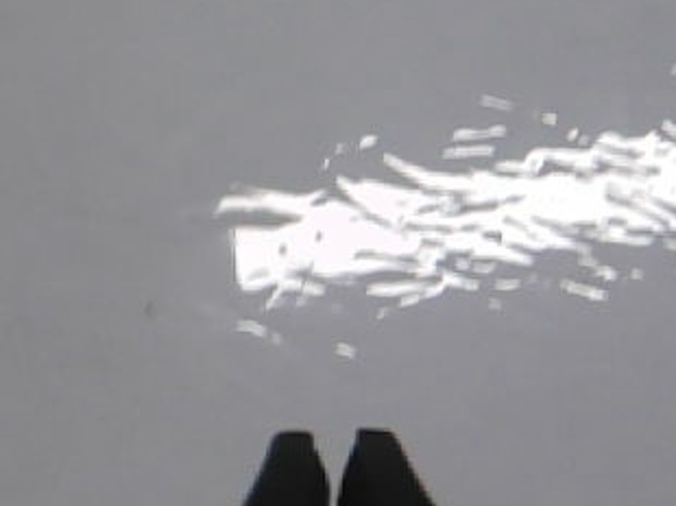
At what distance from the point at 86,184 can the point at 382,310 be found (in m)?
0.076

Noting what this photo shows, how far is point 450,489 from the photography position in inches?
9.26

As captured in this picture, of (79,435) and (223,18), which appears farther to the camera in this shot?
(223,18)

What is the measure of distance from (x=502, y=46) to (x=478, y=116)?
0.080 feet

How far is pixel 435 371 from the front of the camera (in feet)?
0.809

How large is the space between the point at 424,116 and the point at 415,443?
85mm

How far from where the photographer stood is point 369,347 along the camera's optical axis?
0.811 ft

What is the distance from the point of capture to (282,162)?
0.264 m

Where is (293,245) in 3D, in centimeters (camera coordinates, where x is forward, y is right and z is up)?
(25.6, -1.1, 0.2)

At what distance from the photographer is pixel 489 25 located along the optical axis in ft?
0.953

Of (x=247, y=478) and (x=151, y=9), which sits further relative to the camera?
(x=151, y=9)

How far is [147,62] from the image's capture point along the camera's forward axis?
0.888 ft

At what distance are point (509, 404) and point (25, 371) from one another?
4.24 inches

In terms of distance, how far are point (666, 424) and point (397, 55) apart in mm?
114

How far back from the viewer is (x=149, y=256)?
0.250 metres

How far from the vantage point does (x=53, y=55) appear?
10.55 inches

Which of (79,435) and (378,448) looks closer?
(378,448)

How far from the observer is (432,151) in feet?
0.890

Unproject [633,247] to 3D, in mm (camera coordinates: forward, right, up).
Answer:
(268, 73, 1)

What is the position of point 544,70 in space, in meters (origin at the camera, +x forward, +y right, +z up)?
(0.287, 0.055, 0.049)

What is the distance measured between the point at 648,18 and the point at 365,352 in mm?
131

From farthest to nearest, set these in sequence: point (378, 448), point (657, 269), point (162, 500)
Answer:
point (657, 269)
point (162, 500)
point (378, 448)

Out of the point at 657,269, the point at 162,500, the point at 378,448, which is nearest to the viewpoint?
the point at 378,448
